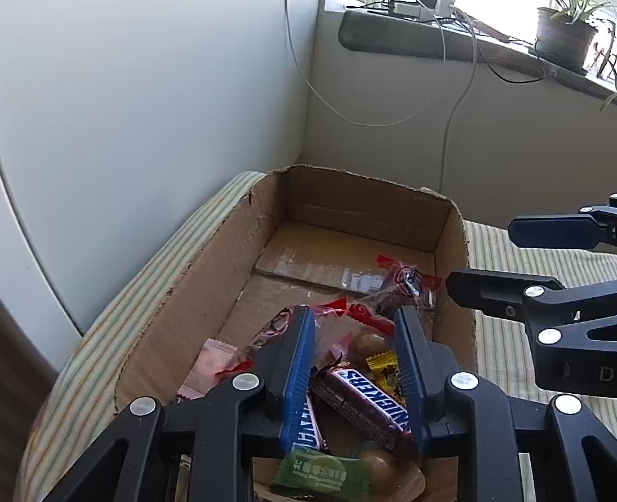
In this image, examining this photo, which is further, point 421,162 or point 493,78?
point 421,162

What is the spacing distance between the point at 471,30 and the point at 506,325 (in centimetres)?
53.2

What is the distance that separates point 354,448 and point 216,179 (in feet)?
1.106

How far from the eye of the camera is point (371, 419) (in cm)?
17.2

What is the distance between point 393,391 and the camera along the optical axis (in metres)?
0.203

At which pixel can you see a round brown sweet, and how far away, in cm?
(380, 467), 15.5 cm

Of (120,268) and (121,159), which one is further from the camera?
(120,268)

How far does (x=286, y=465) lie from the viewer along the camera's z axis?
0.156 metres

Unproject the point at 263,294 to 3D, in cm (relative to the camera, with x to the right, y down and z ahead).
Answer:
(-3.6, 3.5, 27.4)

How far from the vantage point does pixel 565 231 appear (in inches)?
5.54

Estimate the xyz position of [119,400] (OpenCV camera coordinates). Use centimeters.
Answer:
(-9.3, 7.3, 13.9)

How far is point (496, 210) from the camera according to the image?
26.92 inches

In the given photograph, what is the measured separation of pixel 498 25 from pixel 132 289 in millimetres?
1468

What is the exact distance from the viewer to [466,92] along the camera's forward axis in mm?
563

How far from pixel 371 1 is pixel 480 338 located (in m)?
1.281

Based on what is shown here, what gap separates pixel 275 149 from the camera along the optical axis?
1.917ft

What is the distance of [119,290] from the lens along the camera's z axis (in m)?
0.276

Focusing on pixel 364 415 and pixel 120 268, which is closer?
pixel 364 415
